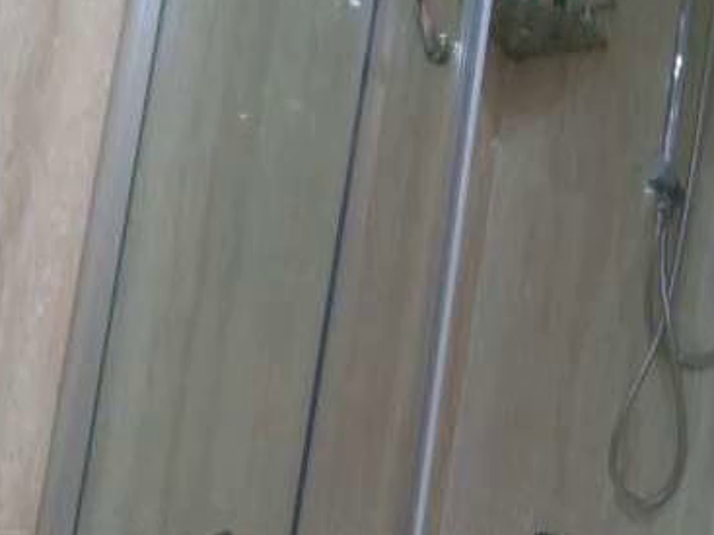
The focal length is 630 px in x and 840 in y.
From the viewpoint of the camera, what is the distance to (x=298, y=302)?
22.00 inches

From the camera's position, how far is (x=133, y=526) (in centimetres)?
65.8

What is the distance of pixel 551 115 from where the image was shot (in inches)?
53.88

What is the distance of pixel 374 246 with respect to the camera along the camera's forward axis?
1.723ft

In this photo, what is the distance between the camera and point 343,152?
1.823 feet

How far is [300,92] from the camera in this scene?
61.9 cm

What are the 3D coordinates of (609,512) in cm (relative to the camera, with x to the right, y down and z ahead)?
(45.6, 33.1, 111.0)

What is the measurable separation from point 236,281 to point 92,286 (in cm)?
22.8

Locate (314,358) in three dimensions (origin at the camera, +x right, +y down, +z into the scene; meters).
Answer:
(-0.035, 0.058, 0.529)

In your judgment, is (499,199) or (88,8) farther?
(499,199)

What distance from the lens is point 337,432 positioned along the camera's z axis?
0.509 metres

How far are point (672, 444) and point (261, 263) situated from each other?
0.823 metres

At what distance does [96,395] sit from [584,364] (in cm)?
87.8

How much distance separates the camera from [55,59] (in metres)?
0.741

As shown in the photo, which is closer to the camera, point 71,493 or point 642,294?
point 71,493

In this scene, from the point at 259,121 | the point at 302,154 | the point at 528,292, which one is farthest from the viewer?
the point at 528,292

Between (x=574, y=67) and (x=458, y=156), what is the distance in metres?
0.951

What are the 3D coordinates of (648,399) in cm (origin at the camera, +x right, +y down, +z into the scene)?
(52.0, 17.7, 111.2)

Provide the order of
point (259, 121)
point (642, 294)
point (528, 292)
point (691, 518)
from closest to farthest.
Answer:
point (259, 121)
point (691, 518)
point (642, 294)
point (528, 292)

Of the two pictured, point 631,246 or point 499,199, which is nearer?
point 631,246

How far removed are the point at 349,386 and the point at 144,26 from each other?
18.72 inches

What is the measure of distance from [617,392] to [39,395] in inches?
37.39

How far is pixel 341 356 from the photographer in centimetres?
52.0
